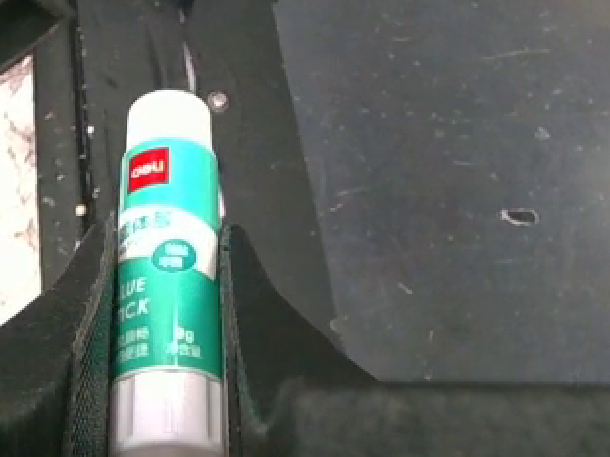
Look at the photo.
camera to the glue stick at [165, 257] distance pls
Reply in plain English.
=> The distance between the lens and the glue stick at [165, 257] is 130 mm.
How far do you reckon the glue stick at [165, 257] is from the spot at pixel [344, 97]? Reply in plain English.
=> The segment joining the glue stick at [165, 257] and the spot at pixel [344, 97] has a length of 350 mm.
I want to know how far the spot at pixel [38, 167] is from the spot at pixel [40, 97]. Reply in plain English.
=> The spot at pixel [38, 167] and the spot at pixel [40, 97] sit about 43 mm from each other.
